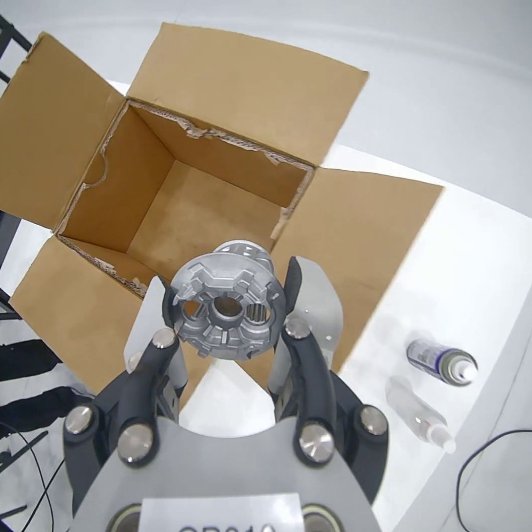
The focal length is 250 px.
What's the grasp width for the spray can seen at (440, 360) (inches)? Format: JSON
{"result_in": 1.6}
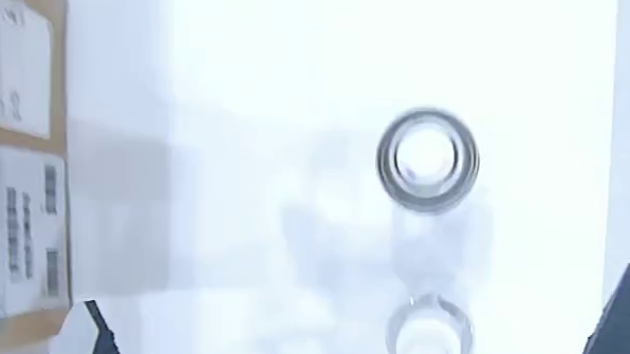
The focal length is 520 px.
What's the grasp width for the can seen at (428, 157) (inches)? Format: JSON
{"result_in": 1.7}
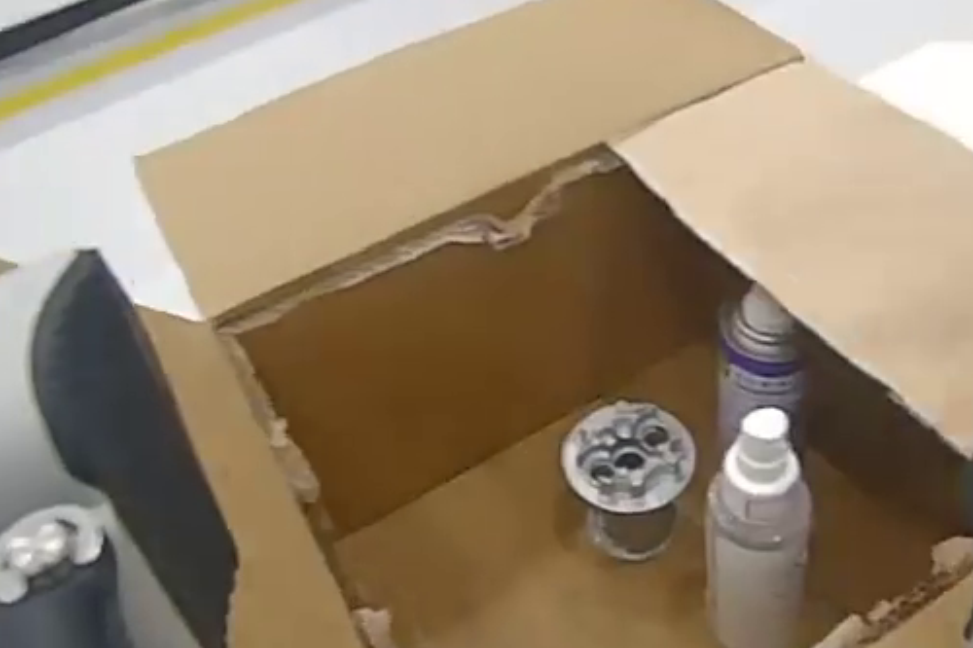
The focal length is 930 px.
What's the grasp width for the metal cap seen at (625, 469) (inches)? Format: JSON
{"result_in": 2.3}
